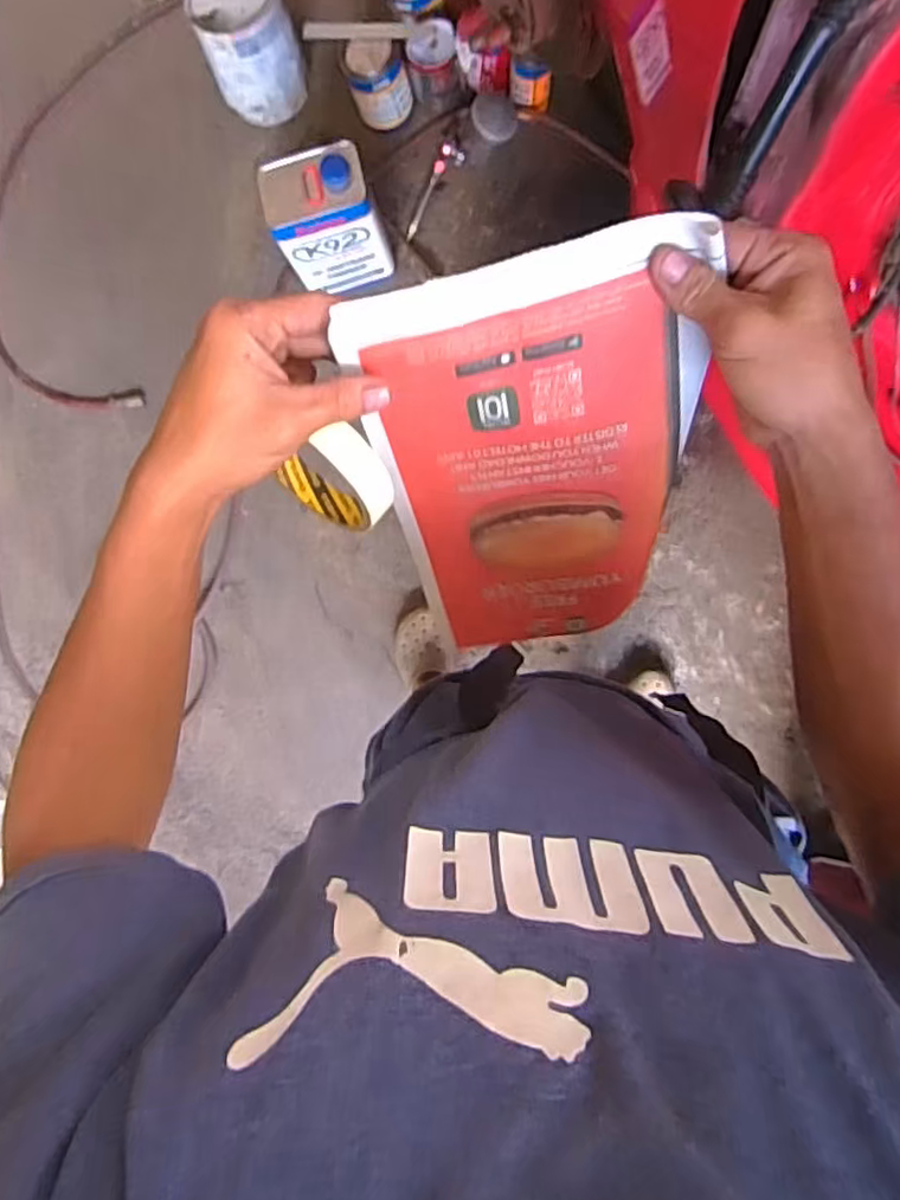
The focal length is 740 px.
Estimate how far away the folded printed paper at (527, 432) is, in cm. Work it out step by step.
Edges: (532, 250), (532, 640)
Physical span ≈ 22.2 cm
Span in pixels = 640 − 250 = 390 px
Distance = focal length × physical span ÷ span in pixels = 740 × 22.2 ÷ 390 = 42.1 cm
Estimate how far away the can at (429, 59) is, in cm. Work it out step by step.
Edges: (427, 18), (435, 111)
Physical span ≈ 17.1 cm
Span in pixels = √((435 − 427)² + (111 − 18)²) = 93 px
Distance = focal length × physical span ÷ span in pixels = 740 × 17.1 ÷ 93 = 136.1 cm
